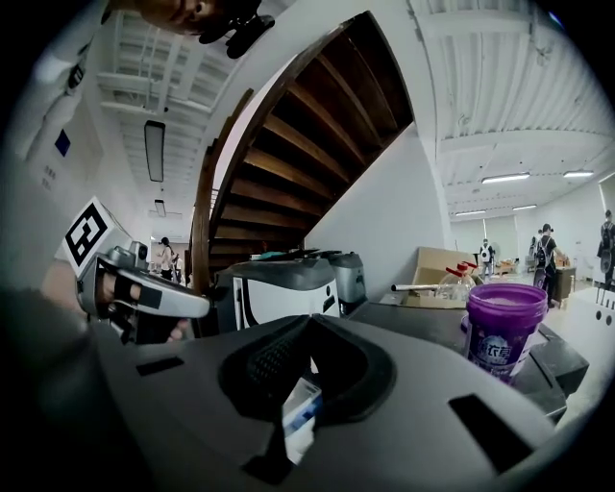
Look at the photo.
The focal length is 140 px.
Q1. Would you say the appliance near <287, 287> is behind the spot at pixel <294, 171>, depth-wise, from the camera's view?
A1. No

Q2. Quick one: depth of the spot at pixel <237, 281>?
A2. About 64.0 cm

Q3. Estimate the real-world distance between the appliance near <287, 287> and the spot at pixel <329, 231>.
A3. About 142.7 cm

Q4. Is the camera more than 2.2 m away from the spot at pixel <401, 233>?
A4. No

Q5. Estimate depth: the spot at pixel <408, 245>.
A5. About 132.3 cm

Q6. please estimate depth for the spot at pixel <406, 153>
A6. About 128.5 cm

